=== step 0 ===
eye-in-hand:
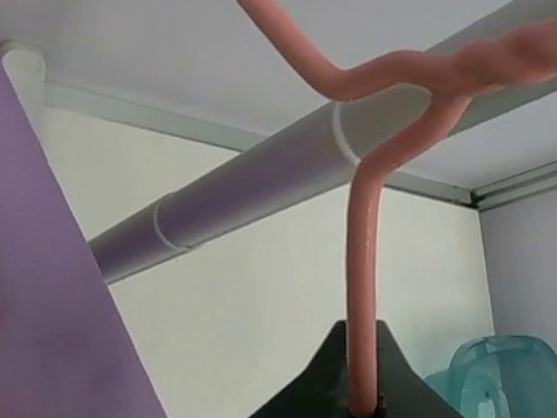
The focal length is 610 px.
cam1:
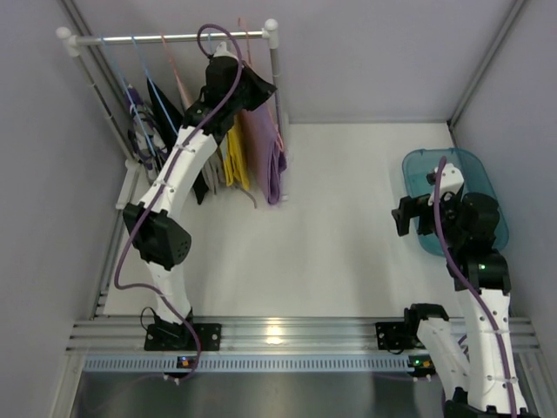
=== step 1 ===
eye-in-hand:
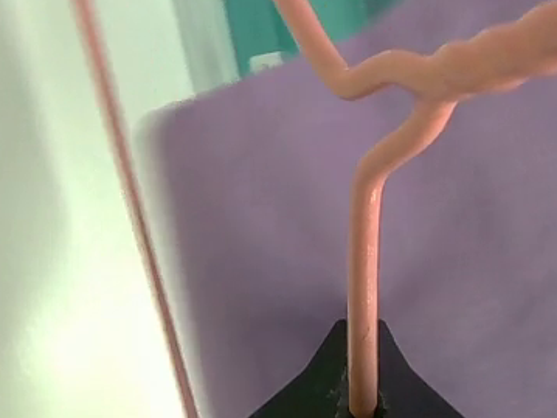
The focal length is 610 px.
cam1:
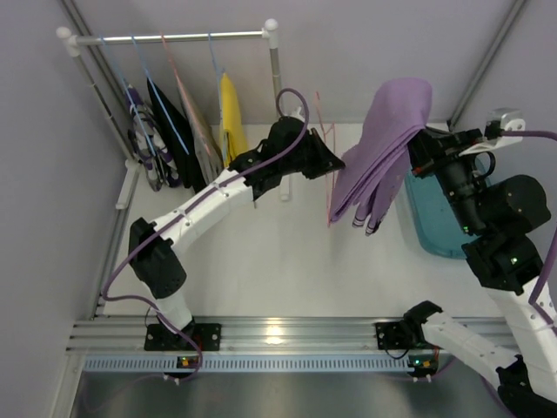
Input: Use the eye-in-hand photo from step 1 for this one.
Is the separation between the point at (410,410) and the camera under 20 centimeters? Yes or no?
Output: yes
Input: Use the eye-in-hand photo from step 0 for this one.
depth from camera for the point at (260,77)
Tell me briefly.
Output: Estimated at 52.8 centimeters.
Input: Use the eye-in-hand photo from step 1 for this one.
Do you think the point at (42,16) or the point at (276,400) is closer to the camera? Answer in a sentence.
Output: That would be the point at (276,400).
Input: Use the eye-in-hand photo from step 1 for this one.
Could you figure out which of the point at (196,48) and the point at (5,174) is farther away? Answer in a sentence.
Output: The point at (196,48), it's more distant.
